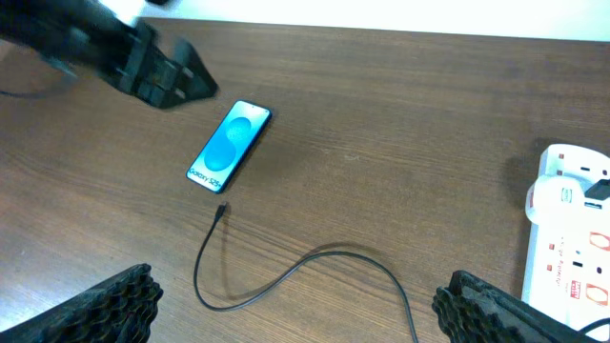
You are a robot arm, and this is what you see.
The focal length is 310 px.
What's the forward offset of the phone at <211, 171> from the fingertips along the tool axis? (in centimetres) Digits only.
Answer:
36.4
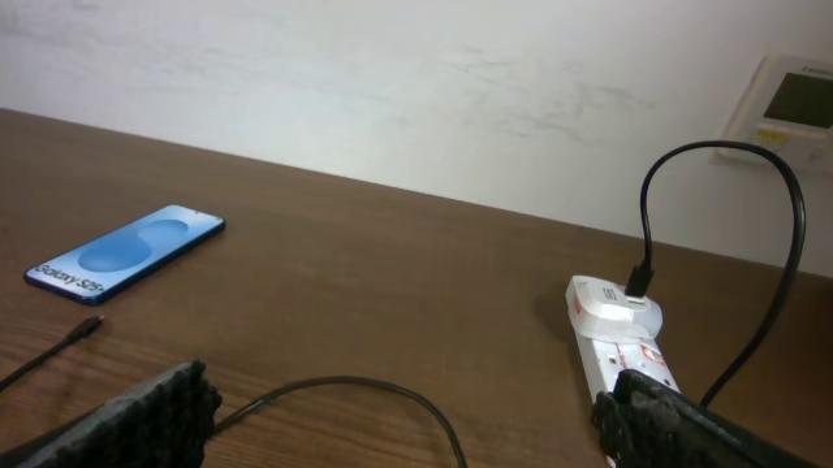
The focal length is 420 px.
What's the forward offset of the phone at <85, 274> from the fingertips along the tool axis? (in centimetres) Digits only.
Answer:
23.0
